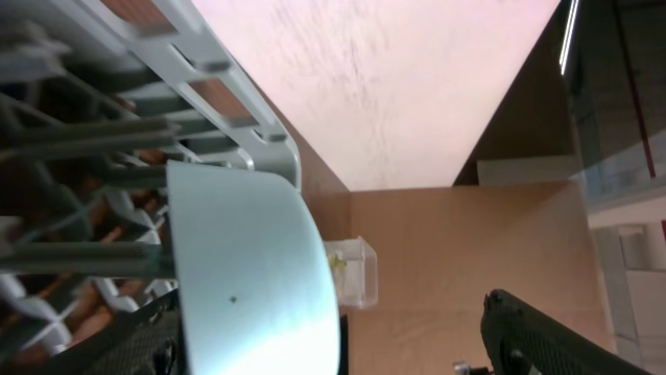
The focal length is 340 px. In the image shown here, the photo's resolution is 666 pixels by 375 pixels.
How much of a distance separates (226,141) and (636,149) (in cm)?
353.6

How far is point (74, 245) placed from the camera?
0.438ft

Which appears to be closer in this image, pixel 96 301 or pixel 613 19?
pixel 96 301

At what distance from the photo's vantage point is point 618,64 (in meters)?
2.882

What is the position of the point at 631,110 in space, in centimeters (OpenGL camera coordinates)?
(249.7, 64.7, -279.4)

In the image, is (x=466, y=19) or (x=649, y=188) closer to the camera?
(x=466, y=19)

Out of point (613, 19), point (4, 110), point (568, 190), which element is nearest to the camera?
point (4, 110)

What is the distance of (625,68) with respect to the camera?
2.858 metres

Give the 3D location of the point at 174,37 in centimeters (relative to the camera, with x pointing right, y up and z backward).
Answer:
(-7.6, 7.2, -16.3)

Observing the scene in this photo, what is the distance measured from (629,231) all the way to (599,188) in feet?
1.688

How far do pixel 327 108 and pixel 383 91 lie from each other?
3.88 inches

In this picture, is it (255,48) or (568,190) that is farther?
(568,190)

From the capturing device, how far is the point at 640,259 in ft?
9.093

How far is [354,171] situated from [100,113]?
777mm

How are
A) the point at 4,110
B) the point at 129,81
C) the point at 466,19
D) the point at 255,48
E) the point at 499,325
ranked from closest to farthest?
the point at 499,325
the point at 4,110
the point at 129,81
the point at 466,19
the point at 255,48

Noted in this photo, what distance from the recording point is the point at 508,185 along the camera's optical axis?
3.657ft

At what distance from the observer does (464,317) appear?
3.460 ft

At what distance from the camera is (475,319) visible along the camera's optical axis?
1048 mm

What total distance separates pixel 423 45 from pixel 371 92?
120 millimetres

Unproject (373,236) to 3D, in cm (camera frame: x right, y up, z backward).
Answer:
(13.8, -16.8, -116.3)

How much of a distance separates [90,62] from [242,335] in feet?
0.576

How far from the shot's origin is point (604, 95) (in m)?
2.870

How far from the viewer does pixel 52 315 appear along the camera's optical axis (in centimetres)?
15.7
